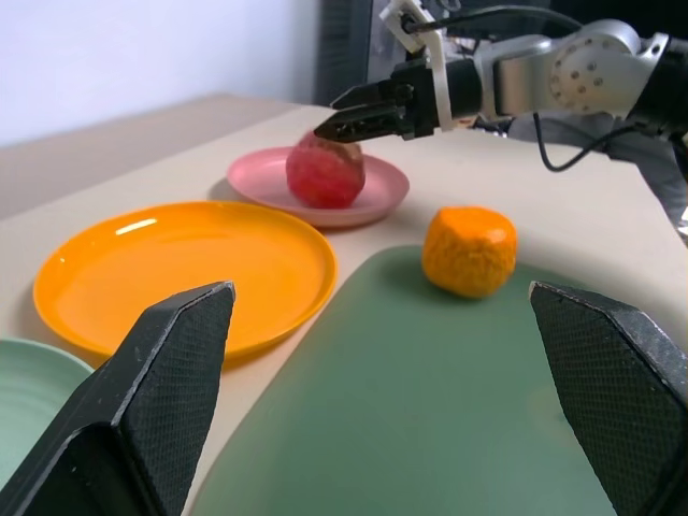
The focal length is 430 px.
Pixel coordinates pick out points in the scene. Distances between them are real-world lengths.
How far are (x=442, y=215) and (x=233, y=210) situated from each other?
194mm

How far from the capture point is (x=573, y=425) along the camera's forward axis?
0.275ft

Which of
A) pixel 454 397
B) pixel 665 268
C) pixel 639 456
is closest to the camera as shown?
pixel 639 456

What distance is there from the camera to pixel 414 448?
0.692 ft

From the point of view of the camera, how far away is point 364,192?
0.483 metres

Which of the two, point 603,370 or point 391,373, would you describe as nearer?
point 603,370

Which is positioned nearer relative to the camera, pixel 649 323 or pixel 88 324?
pixel 649 323

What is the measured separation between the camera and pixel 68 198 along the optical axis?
438 millimetres

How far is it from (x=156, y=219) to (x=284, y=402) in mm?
226

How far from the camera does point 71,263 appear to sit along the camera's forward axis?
31.1cm

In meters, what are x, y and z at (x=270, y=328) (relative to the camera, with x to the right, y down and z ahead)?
(-0.048, 0.045, 0.275)

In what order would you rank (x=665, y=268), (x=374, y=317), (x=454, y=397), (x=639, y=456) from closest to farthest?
(x=639, y=456) < (x=454, y=397) < (x=374, y=317) < (x=665, y=268)

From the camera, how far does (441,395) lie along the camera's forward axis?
0.791 ft

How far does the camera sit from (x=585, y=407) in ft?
0.262

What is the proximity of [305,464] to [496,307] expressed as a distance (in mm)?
181

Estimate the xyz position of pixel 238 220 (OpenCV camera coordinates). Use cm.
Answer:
(-9.7, -3.6, 39.0)

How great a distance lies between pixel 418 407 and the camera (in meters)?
0.233

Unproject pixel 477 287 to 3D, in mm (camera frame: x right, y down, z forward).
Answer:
(98, 21, 312)

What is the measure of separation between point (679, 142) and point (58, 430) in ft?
1.328

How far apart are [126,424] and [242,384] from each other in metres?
0.194

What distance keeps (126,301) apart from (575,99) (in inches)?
14.22

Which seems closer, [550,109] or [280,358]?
[280,358]

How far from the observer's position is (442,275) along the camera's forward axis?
31.7 cm
